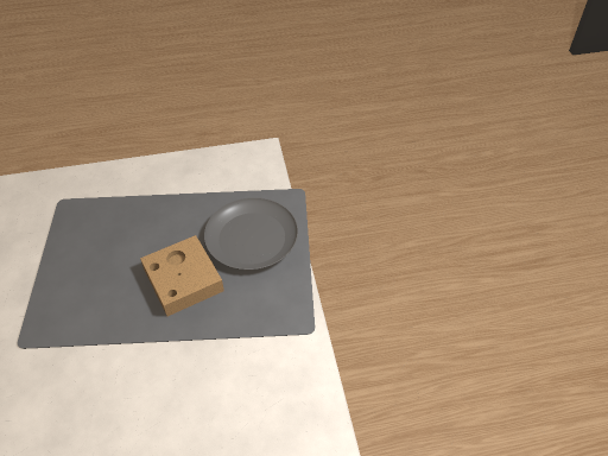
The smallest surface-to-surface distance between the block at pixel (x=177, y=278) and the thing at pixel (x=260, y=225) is 0.006 metres.
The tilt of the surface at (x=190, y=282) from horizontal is 0°.
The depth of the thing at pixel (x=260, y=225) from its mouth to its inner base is 0.014 metres.
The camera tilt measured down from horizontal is 50°.
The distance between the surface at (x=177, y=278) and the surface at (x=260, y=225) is 0.160 metres.
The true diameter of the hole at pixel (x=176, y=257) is 0.027 metres.
